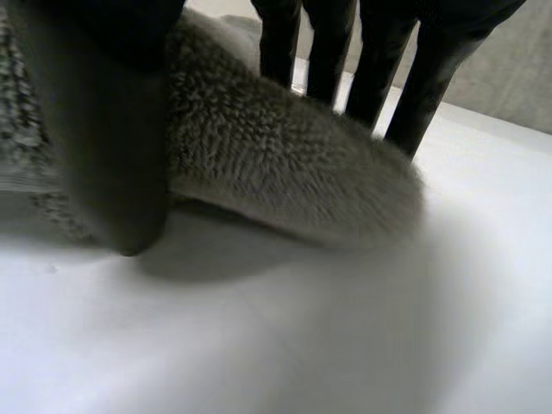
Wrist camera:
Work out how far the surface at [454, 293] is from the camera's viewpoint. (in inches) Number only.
7.0
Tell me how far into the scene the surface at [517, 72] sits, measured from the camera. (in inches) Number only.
18.9
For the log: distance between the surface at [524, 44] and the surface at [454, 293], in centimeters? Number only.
46.9
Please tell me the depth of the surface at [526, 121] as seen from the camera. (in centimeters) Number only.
48.3
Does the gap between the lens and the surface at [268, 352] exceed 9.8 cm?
yes
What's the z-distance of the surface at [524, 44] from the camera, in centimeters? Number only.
46.7
